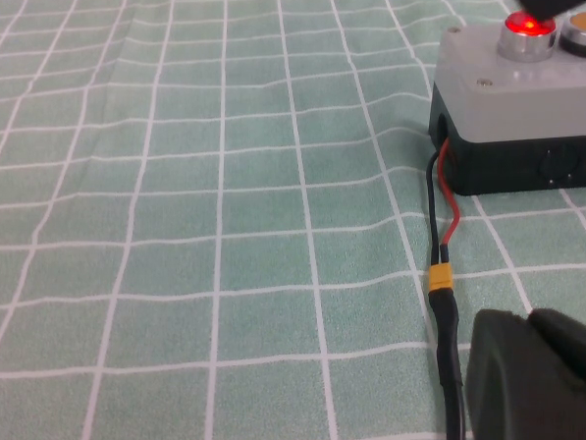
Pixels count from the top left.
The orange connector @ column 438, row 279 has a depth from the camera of 11.0 inches.
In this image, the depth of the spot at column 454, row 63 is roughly 12.8 inches.
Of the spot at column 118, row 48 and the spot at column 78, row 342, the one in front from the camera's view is the spot at column 78, row 342.
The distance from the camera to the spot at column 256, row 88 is 18.1 inches.
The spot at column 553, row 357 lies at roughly 3.7 inches from the camera.
